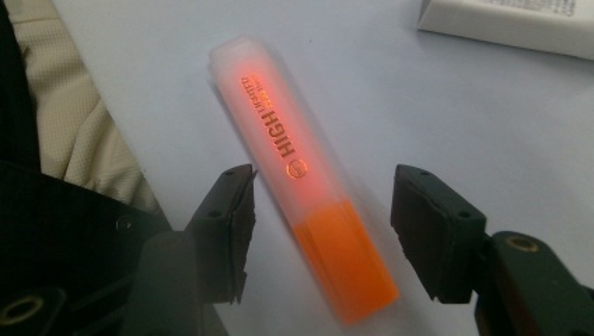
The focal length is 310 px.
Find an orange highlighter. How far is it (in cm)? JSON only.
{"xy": [355, 282], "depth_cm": 11.2}
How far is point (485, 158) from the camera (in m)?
0.129
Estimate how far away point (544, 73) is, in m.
0.135
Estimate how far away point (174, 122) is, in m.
0.135
